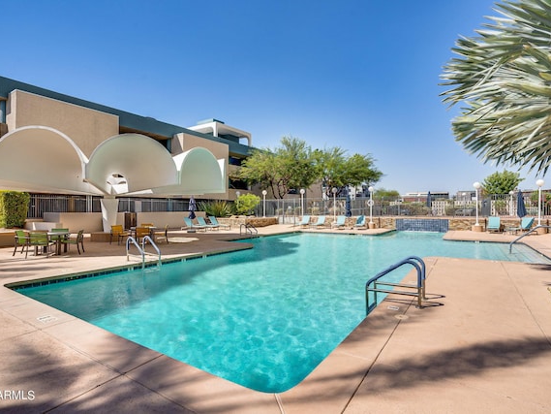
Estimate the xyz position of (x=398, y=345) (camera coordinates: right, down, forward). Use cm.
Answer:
(134, 152, 325)

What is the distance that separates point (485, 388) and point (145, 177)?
15371mm

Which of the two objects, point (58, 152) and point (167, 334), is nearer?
point (167, 334)

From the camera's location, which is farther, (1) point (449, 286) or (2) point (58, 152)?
(2) point (58, 152)

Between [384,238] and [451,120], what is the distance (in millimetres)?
11104

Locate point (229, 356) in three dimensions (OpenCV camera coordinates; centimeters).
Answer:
(-64, 210, 418)

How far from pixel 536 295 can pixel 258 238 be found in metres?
13.2

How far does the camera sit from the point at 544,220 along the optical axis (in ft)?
56.3

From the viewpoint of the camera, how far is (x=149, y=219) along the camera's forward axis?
20671 mm

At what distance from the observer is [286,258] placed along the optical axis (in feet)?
36.7

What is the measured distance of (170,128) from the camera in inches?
1129

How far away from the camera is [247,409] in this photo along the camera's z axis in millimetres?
2181

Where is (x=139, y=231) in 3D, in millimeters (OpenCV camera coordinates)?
(-5405, 965, 11826)

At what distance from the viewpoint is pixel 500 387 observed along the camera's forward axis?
2.45 m

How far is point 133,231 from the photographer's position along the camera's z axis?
1264cm

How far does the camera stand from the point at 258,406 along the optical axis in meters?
2.22

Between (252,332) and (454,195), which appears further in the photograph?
(454,195)

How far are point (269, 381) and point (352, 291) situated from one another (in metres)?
3.90

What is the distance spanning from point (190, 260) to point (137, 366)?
7.39 m

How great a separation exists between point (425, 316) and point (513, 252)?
403 inches

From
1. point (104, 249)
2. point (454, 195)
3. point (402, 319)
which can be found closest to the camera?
point (402, 319)

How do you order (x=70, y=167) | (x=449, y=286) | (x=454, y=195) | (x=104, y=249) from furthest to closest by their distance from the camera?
(x=454, y=195)
(x=70, y=167)
(x=104, y=249)
(x=449, y=286)

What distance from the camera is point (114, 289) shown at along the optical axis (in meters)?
6.91
